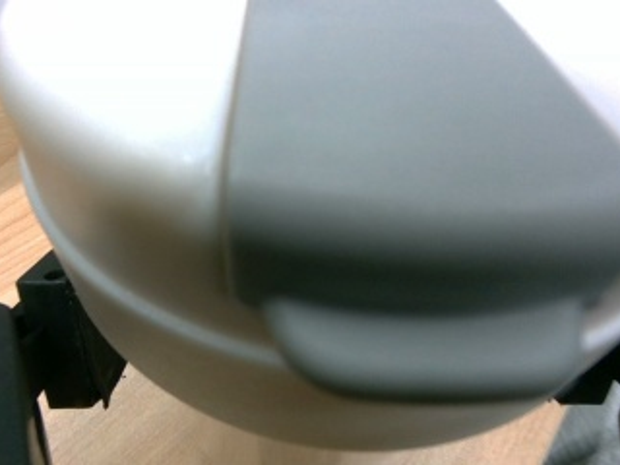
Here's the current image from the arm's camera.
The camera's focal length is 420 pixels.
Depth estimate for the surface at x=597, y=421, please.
0.156 m
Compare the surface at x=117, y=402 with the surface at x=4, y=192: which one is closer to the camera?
the surface at x=117, y=402
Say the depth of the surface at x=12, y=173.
0.191 m
